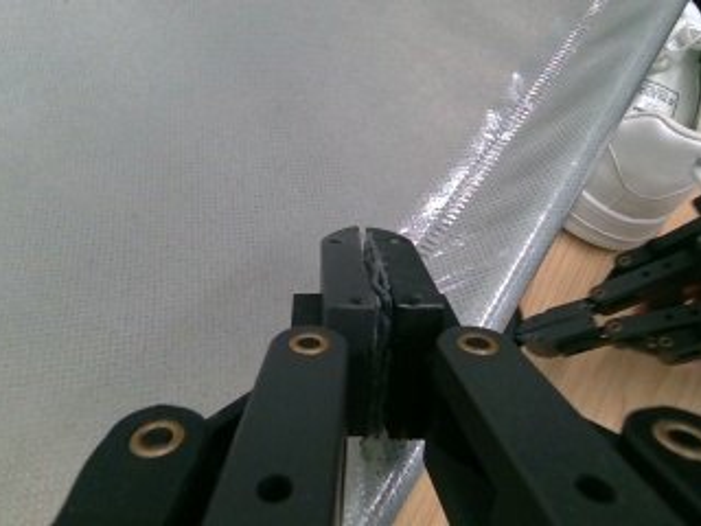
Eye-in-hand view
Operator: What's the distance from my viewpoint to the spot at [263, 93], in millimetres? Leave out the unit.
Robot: 175
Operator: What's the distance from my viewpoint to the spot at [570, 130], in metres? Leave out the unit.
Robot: 0.140
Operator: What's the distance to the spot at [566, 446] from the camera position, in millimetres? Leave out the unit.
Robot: 56
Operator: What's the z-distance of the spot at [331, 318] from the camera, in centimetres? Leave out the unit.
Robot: 8.4
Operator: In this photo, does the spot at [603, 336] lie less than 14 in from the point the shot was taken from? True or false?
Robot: True.
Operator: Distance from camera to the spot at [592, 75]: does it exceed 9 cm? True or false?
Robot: True.
